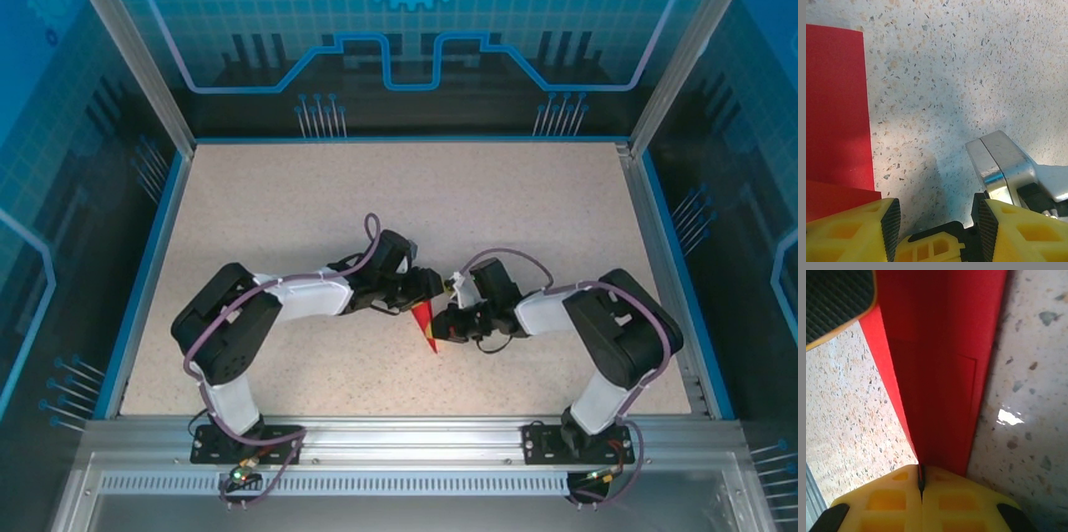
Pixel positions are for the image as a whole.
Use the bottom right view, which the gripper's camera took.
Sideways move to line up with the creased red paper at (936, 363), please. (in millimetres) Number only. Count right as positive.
4
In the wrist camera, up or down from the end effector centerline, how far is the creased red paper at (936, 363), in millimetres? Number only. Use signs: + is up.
45
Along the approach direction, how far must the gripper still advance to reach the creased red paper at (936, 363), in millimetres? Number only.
6
